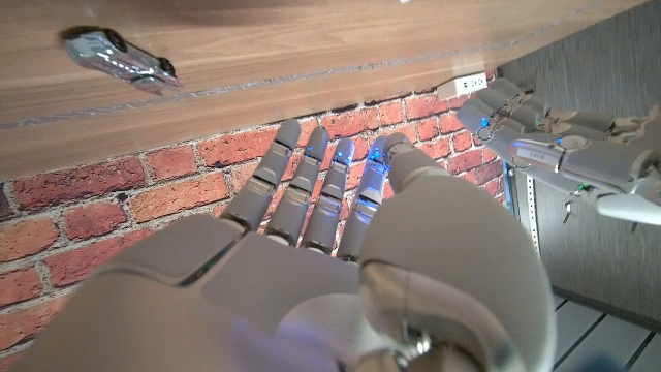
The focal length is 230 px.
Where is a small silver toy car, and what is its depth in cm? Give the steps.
Pixel: (118, 59)
Opposite edges: (113, 76), (127, 41)
Span in pixels = √((127 − 113)² + (76 − 41)²) = 38 px
Actual span ≈ 2.5 cm
Depth = focal length × actual span / span in pixels = 230 × 2.5 / 38 = 15.1 cm
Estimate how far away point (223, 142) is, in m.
0.525
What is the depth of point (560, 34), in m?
0.532
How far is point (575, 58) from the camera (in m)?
1.332
